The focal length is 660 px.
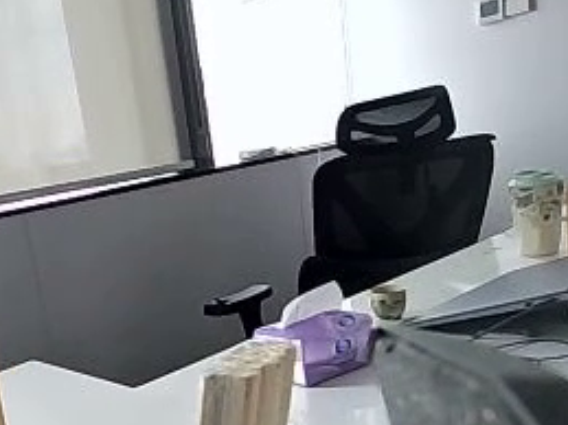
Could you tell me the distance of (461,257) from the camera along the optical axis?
1.34m

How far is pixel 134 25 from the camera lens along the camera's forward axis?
80.54 inches

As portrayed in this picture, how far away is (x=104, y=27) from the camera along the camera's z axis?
1966 mm

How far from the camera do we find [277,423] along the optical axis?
182 millimetres

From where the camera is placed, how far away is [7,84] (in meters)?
1.74

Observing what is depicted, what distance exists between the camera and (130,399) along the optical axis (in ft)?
2.59

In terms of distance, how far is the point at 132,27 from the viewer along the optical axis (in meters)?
2.04

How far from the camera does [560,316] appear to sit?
92.7cm

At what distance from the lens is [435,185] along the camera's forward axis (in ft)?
6.17
